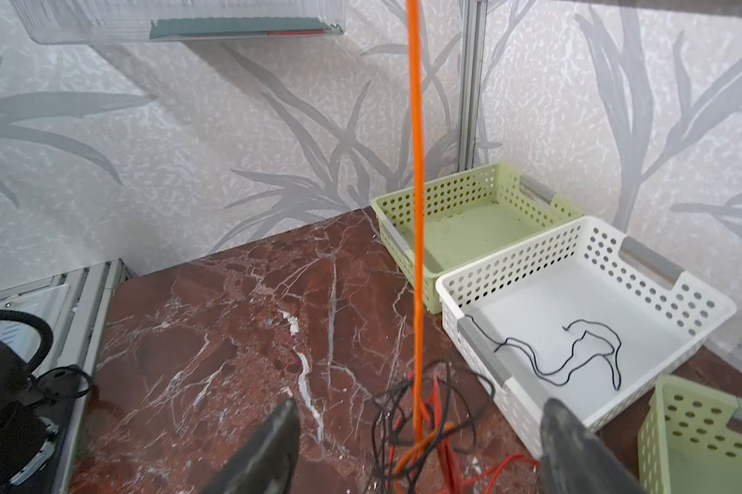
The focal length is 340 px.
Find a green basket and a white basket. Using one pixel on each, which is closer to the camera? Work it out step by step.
Green basket: at (487, 205), depth: about 71.4 cm
White basket: at (564, 276), depth: about 54.3 cm
Depths: 54.3 < 71.4
Answer: white basket
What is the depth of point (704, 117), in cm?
42.3
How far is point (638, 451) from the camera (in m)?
0.35
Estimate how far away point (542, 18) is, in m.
0.58
